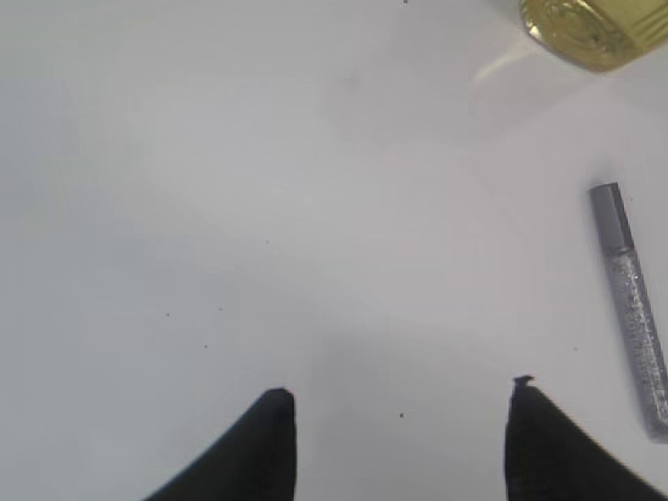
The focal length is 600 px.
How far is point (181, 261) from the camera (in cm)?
25.1
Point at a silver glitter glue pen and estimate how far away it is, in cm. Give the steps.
Location: (632, 304)
Edges: (601, 185), (667, 442)
Size in pixels = √((667 - 601)² + (442 - 185)²) = 265 px
Physical size ≈ 12.4 cm
Depth = focal length · physical size / size in pixels = 600 · 12.4 / 265 = 28.1 cm
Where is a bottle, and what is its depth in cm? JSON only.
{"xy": [600, 35], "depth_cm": 25.7}
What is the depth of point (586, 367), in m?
0.28
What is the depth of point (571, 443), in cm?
9.5
